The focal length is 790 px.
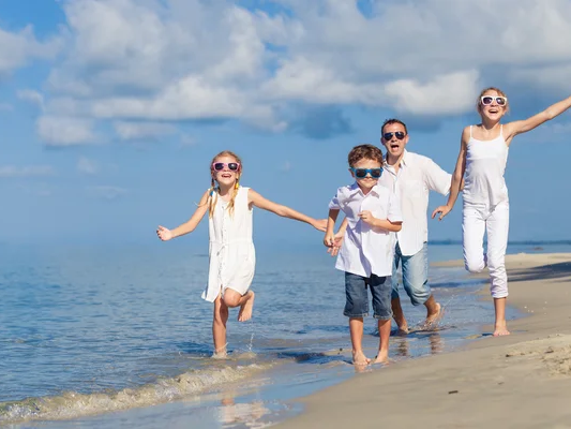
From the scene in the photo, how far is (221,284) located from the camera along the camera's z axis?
7.94 m

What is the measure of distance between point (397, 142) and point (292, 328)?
392 centimetres

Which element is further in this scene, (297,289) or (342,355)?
(297,289)

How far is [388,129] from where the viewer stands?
8.53m

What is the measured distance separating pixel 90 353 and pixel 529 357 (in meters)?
5.66

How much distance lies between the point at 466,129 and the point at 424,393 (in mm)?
3933

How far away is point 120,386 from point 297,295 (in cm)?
1079

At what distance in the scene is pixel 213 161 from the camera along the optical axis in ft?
26.4

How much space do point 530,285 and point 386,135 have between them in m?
8.48

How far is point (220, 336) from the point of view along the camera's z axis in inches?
328

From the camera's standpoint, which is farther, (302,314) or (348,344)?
(302,314)

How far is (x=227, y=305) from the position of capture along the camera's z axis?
799 cm

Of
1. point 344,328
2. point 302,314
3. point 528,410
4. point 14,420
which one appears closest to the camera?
point 528,410

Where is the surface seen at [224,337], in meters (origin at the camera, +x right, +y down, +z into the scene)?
(-0.65, 1.30, 8.43)

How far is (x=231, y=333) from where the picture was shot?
10.9 meters

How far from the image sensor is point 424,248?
8.87 meters

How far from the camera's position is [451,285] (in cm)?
1957

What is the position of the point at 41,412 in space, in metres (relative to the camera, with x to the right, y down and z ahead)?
(-1.90, 1.53, 6.17)

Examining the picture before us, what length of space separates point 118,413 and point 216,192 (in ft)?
9.53

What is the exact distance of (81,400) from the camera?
21.2 feet

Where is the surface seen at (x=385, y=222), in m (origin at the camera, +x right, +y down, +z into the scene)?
(0.85, 0.07, 6.80)

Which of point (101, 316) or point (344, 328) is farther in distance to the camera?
point (101, 316)

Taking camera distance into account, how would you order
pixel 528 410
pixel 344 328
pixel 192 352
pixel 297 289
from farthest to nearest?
pixel 297 289
pixel 344 328
pixel 192 352
pixel 528 410
